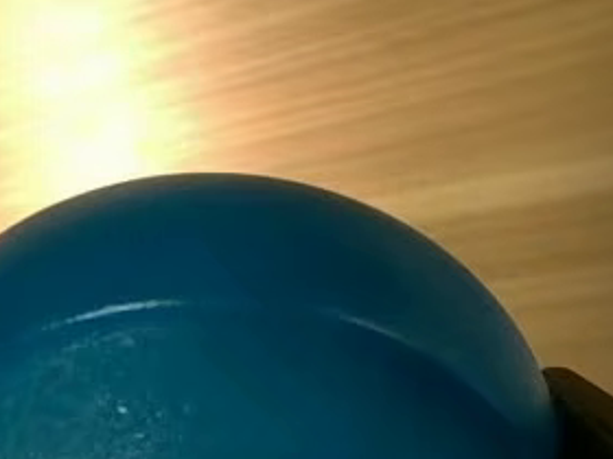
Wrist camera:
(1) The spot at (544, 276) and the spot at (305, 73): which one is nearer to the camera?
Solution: The spot at (305, 73)
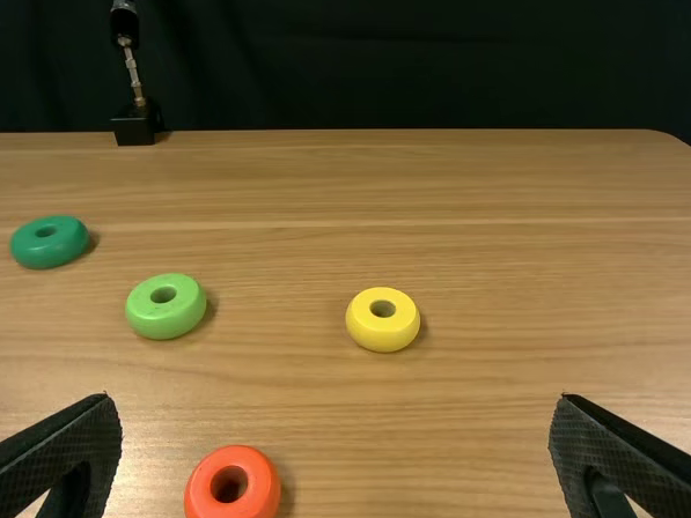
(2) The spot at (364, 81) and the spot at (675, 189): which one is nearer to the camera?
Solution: The spot at (675, 189)
